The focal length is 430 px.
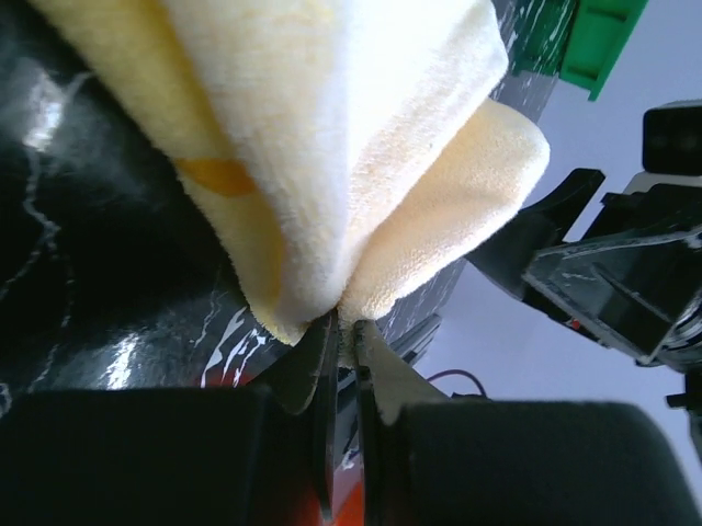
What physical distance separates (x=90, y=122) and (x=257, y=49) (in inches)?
1.19

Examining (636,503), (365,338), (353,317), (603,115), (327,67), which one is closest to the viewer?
(636,503)

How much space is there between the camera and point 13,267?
68 mm

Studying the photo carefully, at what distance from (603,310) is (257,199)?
18.9 centimetres

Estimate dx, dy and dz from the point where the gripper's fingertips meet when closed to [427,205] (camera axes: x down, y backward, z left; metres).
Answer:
(-0.042, -0.009, -0.029)

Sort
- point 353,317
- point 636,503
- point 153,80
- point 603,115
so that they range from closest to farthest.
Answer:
point 636,503 < point 153,80 < point 353,317 < point 603,115

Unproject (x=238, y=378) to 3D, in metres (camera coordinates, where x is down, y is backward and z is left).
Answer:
(0.042, -0.161, 0.043)

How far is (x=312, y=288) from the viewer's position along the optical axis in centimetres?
11.9

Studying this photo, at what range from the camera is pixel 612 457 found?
0.101ft

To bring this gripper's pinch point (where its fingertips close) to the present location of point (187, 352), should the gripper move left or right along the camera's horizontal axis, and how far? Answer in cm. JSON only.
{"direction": "left", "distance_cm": 4.6}

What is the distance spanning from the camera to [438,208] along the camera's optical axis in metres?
0.158

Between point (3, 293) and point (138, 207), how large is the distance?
0.027 meters

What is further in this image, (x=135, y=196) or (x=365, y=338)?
(x=365, y=338)

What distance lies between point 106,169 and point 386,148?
0.081 metres

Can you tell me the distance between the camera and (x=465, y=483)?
0.038 meters

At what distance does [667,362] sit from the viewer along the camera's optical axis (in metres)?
0.291

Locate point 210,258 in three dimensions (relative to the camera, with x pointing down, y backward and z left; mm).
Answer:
(-2, -112, 37)

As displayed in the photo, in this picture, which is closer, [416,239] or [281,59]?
[281,59]

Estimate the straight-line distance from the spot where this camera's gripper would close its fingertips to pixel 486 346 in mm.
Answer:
674

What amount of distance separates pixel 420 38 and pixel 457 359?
2.374 ft

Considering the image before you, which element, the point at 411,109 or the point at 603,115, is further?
the point at 603,115

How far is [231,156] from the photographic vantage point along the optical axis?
8.6 cm

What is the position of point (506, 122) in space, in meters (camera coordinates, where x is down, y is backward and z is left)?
(-0.058, -0.171, -0.062)

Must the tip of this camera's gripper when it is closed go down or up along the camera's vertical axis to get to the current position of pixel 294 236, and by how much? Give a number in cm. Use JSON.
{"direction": "up", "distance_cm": 2.7}

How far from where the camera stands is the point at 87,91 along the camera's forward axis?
0.066 metres

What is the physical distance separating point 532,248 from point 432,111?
0.167 meters

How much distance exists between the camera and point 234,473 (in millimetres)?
36
